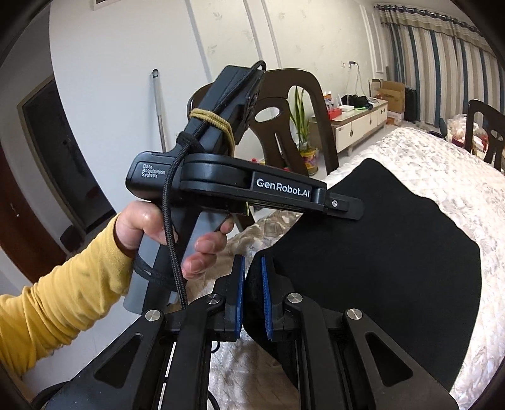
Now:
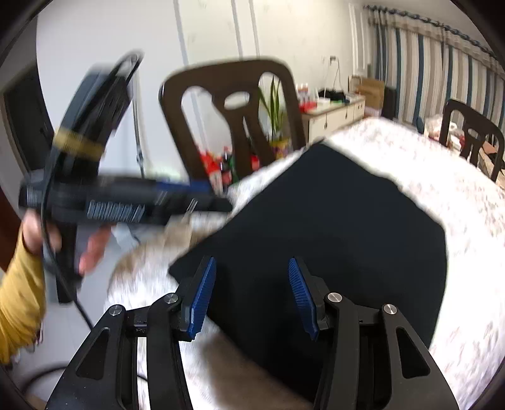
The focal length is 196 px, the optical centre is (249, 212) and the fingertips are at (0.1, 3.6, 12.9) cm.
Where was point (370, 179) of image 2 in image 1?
[410, 196]
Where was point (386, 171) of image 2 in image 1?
[423, 188]
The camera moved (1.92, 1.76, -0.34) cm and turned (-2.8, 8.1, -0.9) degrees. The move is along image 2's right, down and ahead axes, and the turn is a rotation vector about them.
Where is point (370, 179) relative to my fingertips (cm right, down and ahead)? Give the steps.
Same point in image 1: (410, 196)
Lens distortion: too large to triangulate
Depth by eye: about 19.2 cm
Right of the camera: about 13.9 cm
Down from the camera: about -3.8 cm
From the fingertips = (right, down, depth) - fingertips = (13.9, -3.8, 19.2) - (0.1, 3.6, 12.9) = (13.8, -7.4, 6.3) cm
Would the fingertips close on that exact spot? no
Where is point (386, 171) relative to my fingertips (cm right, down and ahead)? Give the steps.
Same point in image 1: (423, 188)
Lens distortion: too large to triangulate
Depth by eye: about 22.2 cm
Right of the camera: about 19.2 cm
Down from the camera: about -5.7 cm
From the fingertips = (right, down, depth) - fingertips = (19.2, -5.7, 22.2) - (0.1, 3.6, 12.9) = (19.1, -9.3, 9.3) cm
Would the fingertips close on that exact spot? no
